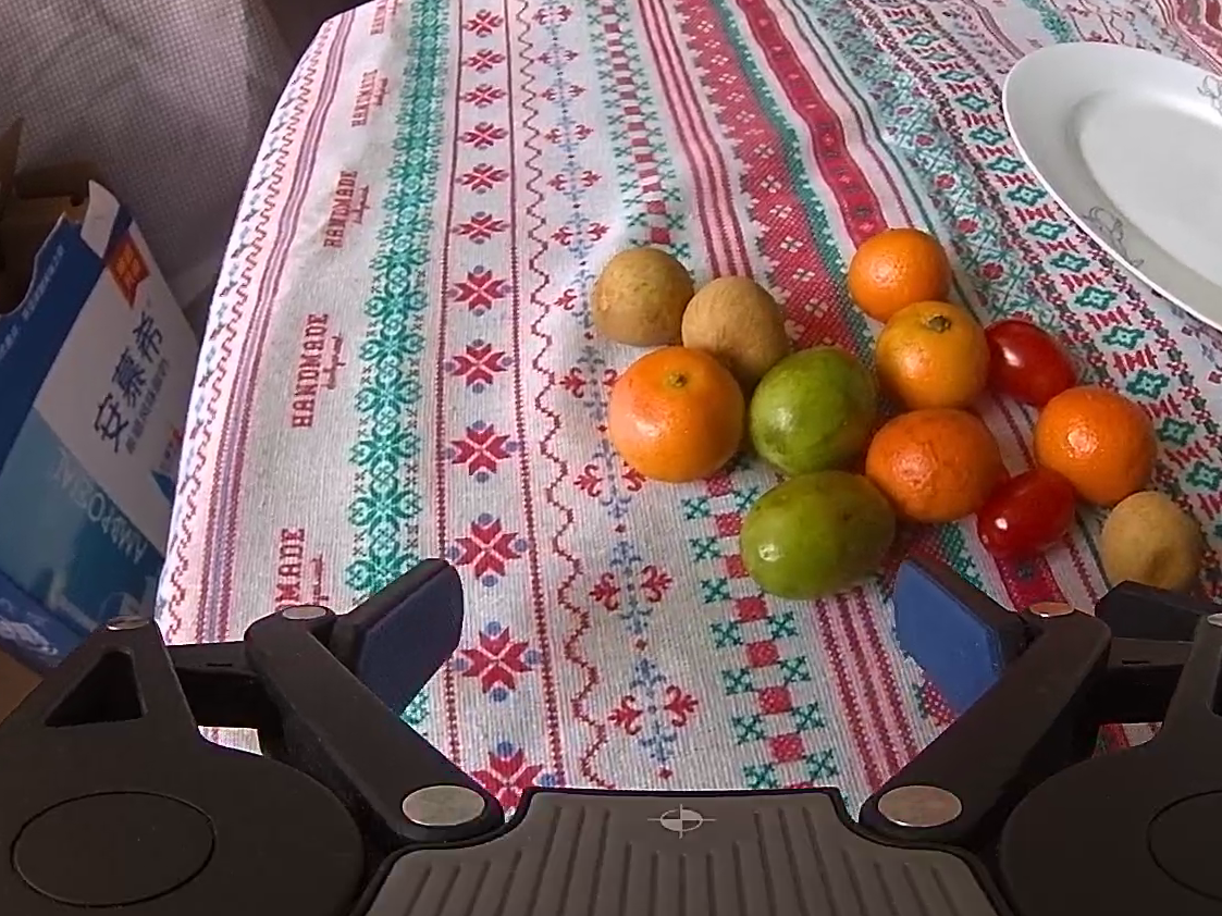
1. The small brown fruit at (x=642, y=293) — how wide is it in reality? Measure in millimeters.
The small brown fruit at (x=642, y=293) is roughly 24 millimeters across.
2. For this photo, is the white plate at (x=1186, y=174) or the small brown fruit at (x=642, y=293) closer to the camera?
Of the white plate at (x=1186, y=174) and the small brown fruit at (x=642, y=293), the one in front from the camera's view is the small brown fruit.
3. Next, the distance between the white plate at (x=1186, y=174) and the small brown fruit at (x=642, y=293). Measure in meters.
distance from the white plate at (x=1186, y=174) to the small brown fruit at (x=642, y=293) is roughly 0.244 meters
